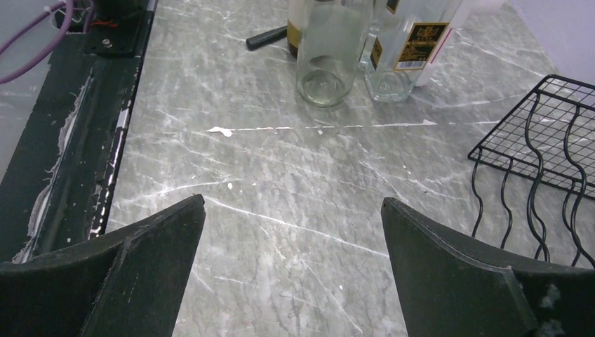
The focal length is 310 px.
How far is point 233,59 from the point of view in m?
0.480

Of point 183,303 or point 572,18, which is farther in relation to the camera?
point 572,18

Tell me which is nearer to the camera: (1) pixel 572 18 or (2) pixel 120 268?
(2) pixel 120 268

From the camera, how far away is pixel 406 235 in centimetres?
11.2

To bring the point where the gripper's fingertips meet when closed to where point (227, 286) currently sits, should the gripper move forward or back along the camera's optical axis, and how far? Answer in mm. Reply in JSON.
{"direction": "forward", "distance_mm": 164}

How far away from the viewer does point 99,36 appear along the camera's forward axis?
466 mm

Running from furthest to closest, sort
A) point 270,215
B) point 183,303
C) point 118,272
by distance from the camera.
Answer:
point 270,215 → point 183,303 → point 118,272

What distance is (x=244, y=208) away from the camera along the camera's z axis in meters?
0.358

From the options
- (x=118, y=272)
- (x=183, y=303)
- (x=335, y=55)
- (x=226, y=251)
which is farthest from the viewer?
(x=335, y=55)

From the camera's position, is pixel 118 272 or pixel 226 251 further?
pixel 226 251

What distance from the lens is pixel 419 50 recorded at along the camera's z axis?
380 mm

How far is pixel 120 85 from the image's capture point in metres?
0.433

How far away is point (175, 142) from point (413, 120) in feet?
1.103

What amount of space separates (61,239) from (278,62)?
1.200 ft

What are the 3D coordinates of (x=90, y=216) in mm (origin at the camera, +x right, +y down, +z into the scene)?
(-237, 55, 336)

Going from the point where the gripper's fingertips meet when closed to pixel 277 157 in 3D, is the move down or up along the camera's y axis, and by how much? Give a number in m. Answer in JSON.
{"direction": "up", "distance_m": 0.031}

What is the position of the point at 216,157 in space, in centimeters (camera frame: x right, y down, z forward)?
(-11.0, -1.2, 38.8)

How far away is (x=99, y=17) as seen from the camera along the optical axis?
1.567 feet

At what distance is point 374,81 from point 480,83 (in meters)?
0.199

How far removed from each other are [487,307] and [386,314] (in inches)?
11.20

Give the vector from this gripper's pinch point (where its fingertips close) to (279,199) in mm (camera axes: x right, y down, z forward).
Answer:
(-22, 20, 218)

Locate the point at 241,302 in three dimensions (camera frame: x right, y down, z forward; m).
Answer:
(-0.063, 0.137, 0.307)

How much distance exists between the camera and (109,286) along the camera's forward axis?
0.079 metres

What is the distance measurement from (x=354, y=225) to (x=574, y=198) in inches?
12.21

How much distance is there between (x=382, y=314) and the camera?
1.027ft

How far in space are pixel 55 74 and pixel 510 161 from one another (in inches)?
25.24

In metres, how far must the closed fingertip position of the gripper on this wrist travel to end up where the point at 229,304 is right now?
0.208
